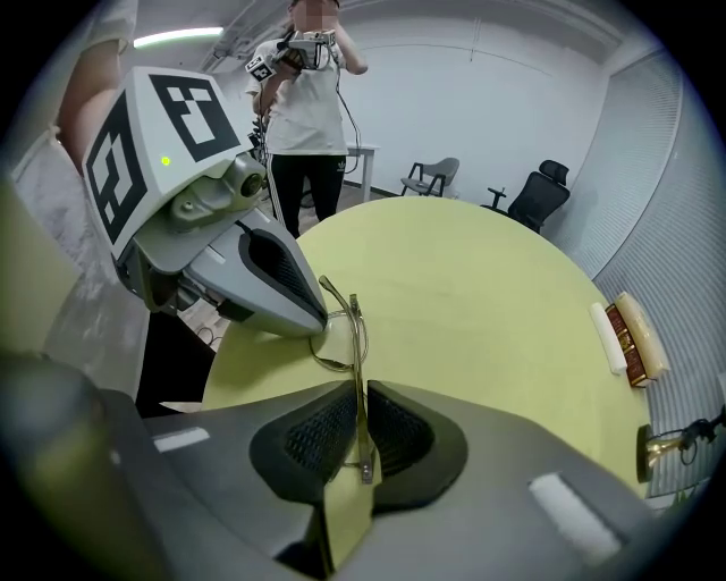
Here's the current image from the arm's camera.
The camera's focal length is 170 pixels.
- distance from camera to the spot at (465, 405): 6.1 centimeters.
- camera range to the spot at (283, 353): 14.1 centimeters.
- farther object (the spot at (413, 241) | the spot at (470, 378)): The spot at (413, 241).
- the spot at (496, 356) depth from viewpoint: 15.2 centimeters.
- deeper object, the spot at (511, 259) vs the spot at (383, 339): The spot at (511, 259).
